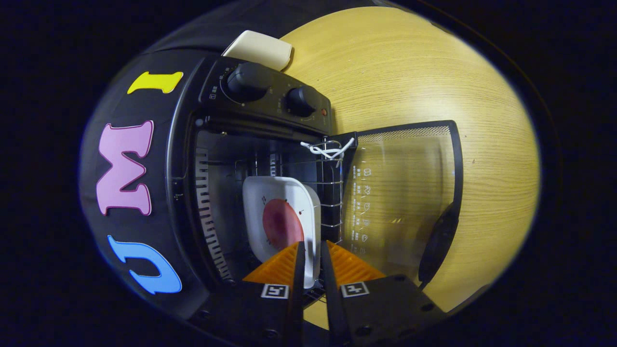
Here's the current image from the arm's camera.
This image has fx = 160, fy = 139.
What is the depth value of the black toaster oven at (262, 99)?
11.2 centimetres
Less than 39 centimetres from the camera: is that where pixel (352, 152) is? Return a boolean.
true
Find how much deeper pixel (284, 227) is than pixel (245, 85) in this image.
9.3 centimetres
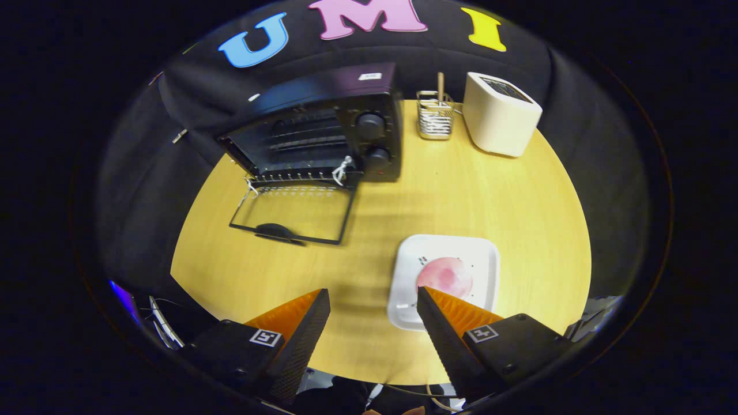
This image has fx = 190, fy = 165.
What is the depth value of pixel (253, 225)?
35.7 centimetres
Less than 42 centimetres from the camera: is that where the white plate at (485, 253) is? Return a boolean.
true
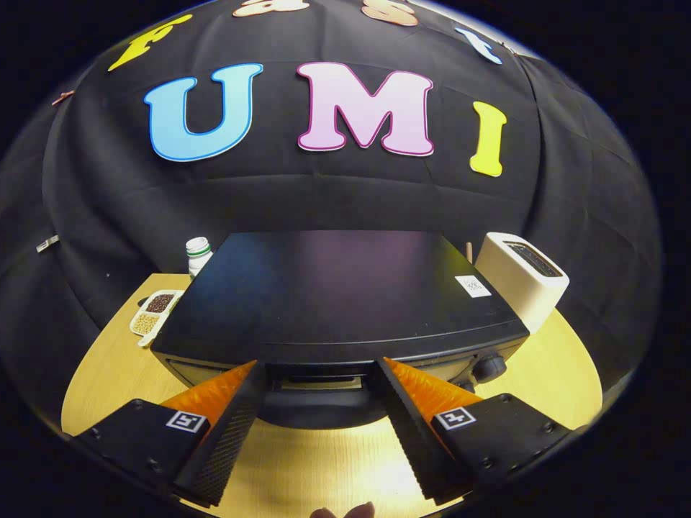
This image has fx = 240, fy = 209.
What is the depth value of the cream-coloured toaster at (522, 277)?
34.0 centimetres
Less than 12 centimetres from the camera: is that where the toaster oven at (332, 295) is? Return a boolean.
false
